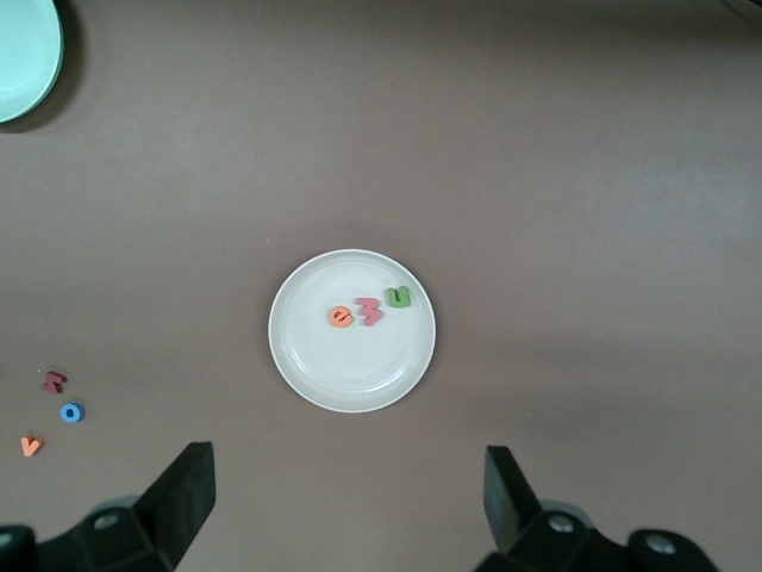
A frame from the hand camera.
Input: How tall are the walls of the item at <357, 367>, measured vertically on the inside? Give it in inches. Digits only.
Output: 0.6
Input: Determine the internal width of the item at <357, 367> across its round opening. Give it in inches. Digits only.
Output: 7.4
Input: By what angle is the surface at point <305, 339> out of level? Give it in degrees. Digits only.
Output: 3
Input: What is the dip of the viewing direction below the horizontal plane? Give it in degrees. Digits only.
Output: 83
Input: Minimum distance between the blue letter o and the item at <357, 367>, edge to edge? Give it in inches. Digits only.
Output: 10.3
